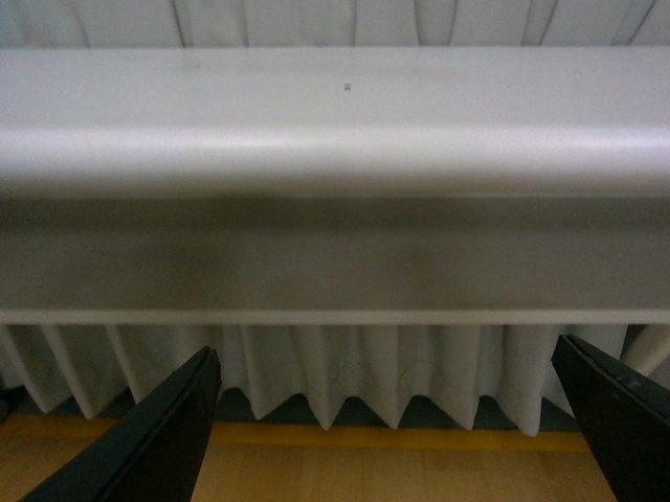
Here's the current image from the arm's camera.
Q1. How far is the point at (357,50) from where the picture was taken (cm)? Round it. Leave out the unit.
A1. 50

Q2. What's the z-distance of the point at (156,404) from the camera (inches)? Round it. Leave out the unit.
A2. 3

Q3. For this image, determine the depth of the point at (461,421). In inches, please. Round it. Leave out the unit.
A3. 33

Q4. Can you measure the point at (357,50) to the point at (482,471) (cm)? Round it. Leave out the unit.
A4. 76

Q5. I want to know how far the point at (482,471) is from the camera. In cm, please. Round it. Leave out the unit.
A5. 79

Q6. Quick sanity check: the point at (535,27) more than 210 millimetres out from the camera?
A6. yes

